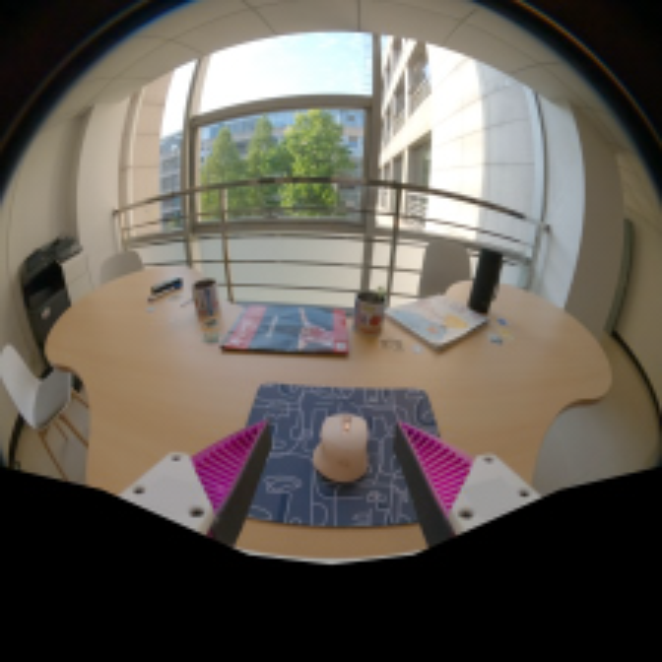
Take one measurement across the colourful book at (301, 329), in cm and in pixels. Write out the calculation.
Physical span ≈ 27.8 cm
Edge pixels: (235, 327), (347, 331)
Span in the image = √((347 - 235)² + (331 - 327)²) = 112 px
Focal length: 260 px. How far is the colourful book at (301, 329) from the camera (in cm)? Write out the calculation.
Distance from the camera = focal length · physical span / span in the image = 260 · 27.8 / 112 = 64.5 cm
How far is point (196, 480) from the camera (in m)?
0.078
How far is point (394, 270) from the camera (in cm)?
187.9
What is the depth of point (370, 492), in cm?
28.5
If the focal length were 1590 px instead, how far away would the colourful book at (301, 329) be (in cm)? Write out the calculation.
Distance from the camera = focal length · physical span / span in the image = 1590 · 27.8 / 112 = 394.7 cm
